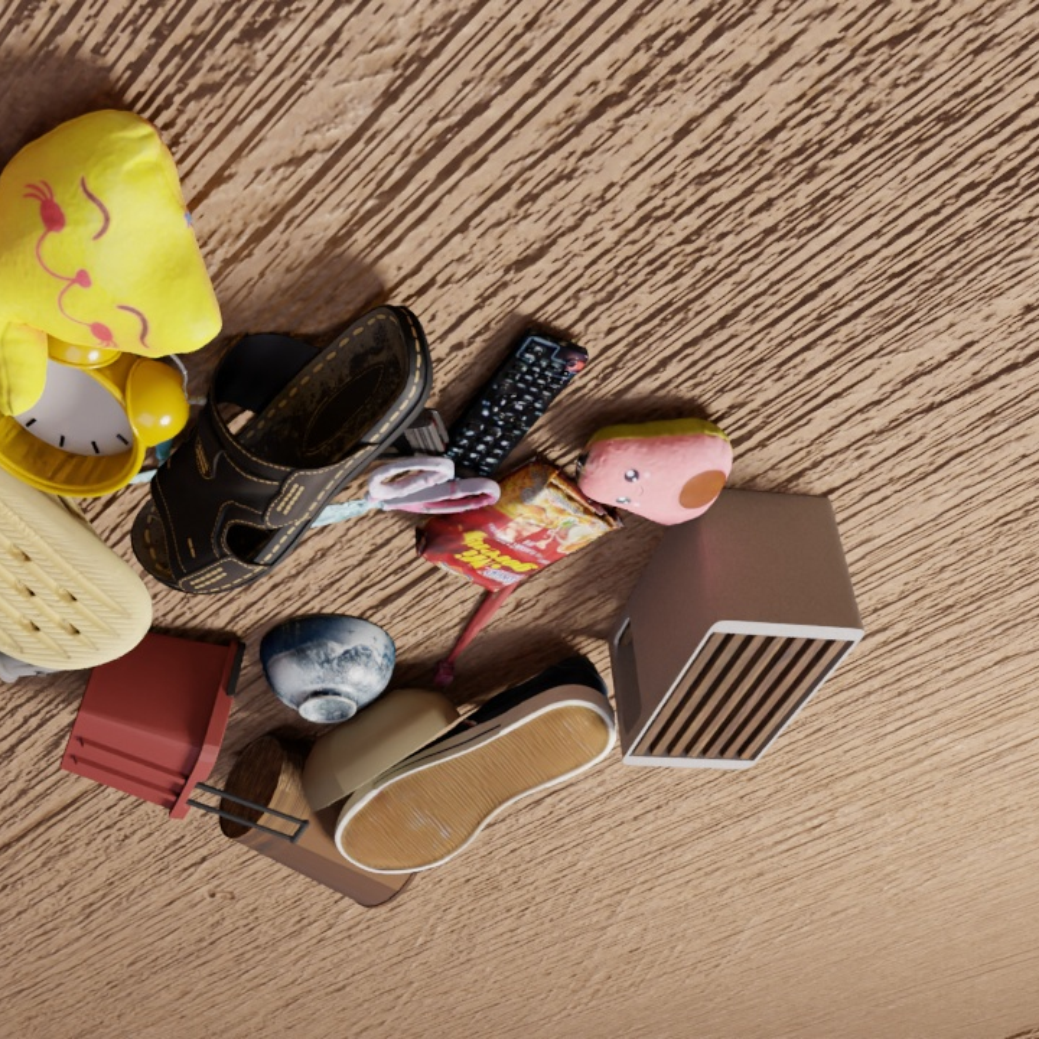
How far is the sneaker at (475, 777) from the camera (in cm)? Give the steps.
Edges: (343, 857), (605, 687)
True size across the line of sight ≈ 27.9 cm
Size in the image = √((605 − 343)² + (857 − 687)²) = 312 px
Focal length ≈ 1320 px
Depth = focal length × true size ÷ size in the image = 1320 × 27.9 ÷ 312 = 118.0 cm
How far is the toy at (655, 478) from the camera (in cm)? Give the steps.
Edges: (579, 469), (731, 469)
True size across the line of sight ≈ 10.4 cm
Size in the image = 731 − 579 = 152 px
Depth = focal length × true size ÷ size in the image = 1320 × 10.4 ÷ 152 = 90.3 cm
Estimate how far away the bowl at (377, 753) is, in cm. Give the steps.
Edges: (303, 789), (446, 696)
True size across the line of sight ≈ 14.9 cm
Size in the image = √((446 − 303)² + (789 − 696)²) = 171 px
Depth = focal length × true size ÷ size in the image = 1320 × 14.9 ÷ 171 = 115.0 cm
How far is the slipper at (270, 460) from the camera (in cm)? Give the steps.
Edges: (401, 306), (148, 573)
True size across the line of sight ≈ 22.5 cm
Size in the image = √((401 − 148)² + (573 − 306)²) = 368 px
Depth = focal length × true size ÷ size in the image = 1320 × 22.5 ÷ 368 = 80.7 cm
